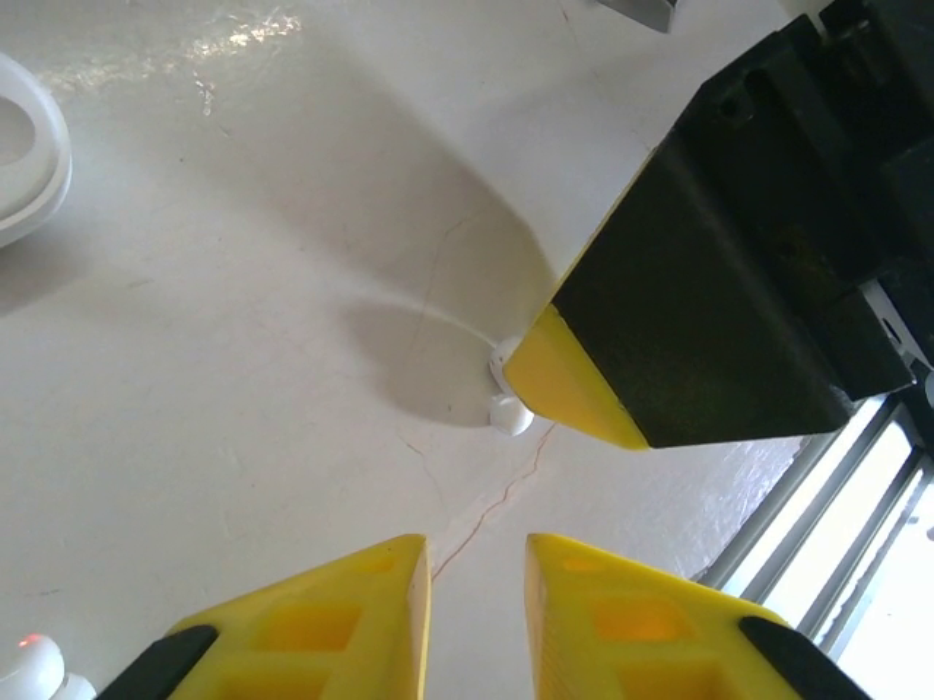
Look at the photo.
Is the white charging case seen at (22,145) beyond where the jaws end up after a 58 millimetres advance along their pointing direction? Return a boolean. False
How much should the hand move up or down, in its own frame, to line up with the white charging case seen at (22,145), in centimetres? Up by 6.0 centimetres.
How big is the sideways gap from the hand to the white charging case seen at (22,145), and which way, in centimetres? Left by 8.6 centimetres.
